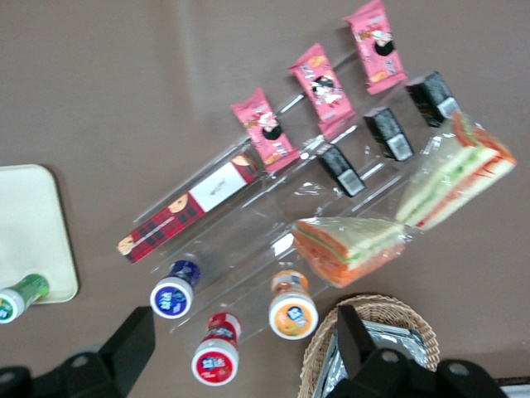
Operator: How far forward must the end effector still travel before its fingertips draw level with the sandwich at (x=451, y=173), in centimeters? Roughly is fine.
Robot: I'd say 19 centimeters.
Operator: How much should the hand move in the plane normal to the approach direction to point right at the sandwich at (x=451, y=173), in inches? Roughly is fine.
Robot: Move the gripper 8 inches to the right and 2 inches up.
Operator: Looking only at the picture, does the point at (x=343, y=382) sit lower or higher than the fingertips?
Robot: The point at (x=343, y=382) is lower in the picture.
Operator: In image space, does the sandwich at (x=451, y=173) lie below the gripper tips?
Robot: No.
